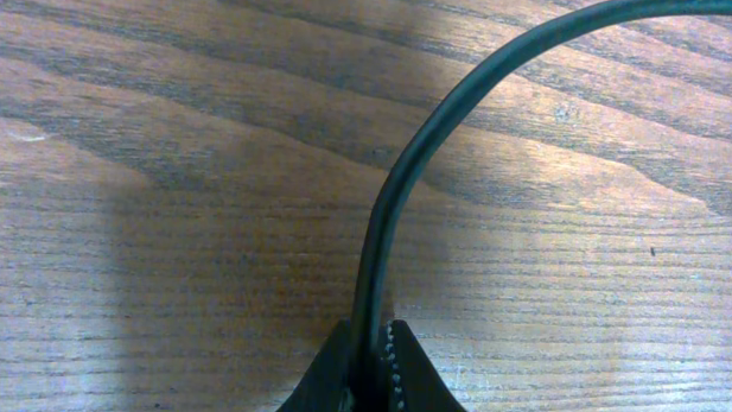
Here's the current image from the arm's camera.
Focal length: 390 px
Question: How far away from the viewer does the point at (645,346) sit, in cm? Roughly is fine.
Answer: 12 cm.

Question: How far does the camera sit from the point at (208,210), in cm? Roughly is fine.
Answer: 9 cm.

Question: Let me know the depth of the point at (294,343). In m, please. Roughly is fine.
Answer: 0.10 m.

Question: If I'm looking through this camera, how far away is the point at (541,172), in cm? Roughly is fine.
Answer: 11 cm.

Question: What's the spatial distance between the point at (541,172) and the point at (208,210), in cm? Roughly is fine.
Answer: 9 cm.

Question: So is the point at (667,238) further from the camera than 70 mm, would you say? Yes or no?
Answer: Yes.

